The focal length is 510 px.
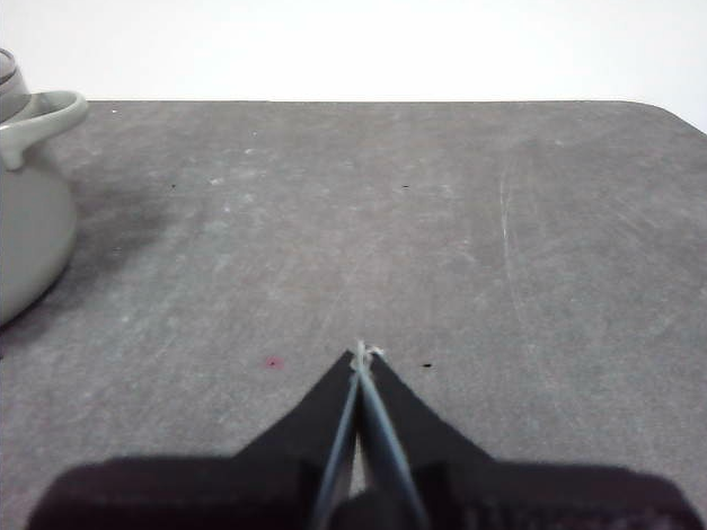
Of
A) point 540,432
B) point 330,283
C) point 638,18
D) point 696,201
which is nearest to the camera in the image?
point 540,432

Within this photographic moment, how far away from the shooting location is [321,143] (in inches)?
22.97

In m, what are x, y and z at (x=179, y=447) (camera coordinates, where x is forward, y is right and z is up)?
(0.246, -0.083, -0.087)

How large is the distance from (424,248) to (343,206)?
0.096m

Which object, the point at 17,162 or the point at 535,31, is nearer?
the point at 17,162

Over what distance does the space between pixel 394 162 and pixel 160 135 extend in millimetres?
280

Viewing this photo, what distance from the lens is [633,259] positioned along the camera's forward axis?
1.228 ft

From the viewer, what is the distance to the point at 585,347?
0.977 ft

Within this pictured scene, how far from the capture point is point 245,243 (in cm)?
40.2

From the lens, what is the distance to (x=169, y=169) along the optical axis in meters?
0.522

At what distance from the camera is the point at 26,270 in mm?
303

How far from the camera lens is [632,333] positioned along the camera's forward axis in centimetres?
30.8

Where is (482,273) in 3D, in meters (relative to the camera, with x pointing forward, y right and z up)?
(0.364, 0.093, -0.006)

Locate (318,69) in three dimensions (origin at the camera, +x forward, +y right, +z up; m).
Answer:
(0.706, -0.048, 0.271)

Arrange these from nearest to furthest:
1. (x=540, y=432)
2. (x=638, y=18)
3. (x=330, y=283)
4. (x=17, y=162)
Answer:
1. (x=540, y=432)
2. (x=17, y=162)
3. (x=330, y=283)
4. (x=638, y=18)

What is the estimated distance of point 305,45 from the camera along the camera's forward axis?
0.690m

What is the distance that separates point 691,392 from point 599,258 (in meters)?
0.131

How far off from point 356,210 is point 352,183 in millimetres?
57

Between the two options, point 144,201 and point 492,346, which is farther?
point 144,201

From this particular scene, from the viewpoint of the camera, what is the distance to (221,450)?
0.245 metres

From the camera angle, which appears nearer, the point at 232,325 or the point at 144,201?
the point at 232,325

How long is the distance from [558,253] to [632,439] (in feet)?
0.552

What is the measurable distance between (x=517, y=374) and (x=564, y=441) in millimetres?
45
